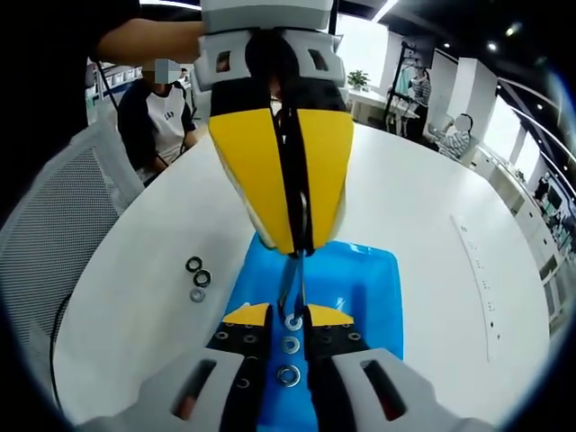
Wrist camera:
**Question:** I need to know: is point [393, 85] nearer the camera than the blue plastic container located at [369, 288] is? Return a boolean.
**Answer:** False

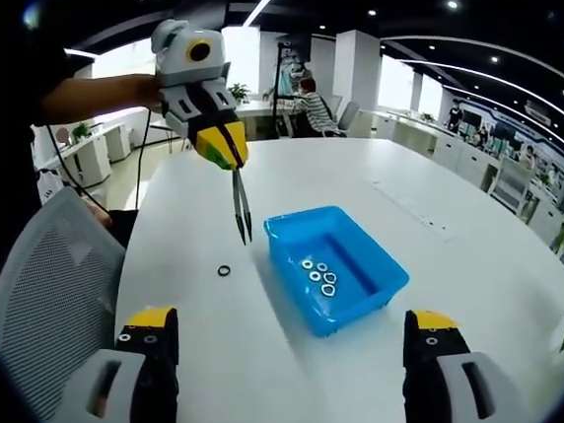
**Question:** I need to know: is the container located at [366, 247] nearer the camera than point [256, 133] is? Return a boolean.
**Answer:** True

